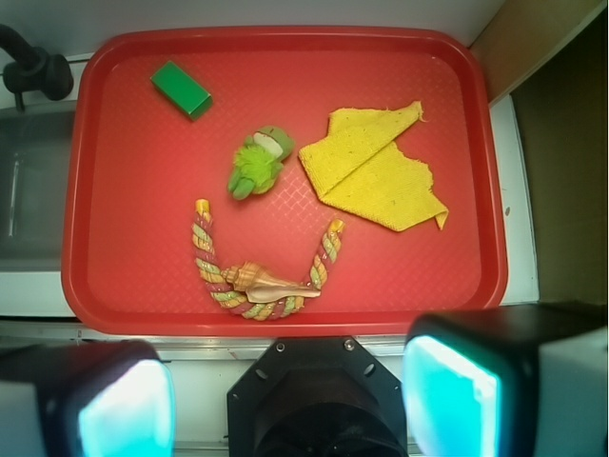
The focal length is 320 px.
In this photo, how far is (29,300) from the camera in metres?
0.291

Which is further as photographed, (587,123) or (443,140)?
(443,140)

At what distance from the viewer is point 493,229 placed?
0.274 m

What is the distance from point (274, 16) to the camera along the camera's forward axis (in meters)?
0.298

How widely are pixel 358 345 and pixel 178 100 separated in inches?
10.88

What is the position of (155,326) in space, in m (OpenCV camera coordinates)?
(-0.114, 0.079, 0.264)

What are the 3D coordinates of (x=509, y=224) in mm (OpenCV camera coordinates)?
(213, -9, 293)

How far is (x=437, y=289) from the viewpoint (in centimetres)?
27.8

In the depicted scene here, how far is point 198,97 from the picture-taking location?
0.973 ft

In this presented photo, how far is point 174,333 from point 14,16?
0.346 meters

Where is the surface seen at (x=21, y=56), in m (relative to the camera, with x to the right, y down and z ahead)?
(-0.259, -0.171, 0.270)

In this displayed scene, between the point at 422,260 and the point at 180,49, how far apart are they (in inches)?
12.58

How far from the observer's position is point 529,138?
292mm

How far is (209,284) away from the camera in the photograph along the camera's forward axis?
272 mm

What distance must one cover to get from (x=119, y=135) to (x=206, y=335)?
212 millimetres

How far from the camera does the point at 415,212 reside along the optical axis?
28.3cm

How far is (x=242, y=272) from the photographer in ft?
0.858

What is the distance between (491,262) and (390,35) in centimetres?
23.7

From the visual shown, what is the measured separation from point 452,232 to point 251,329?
200 mm
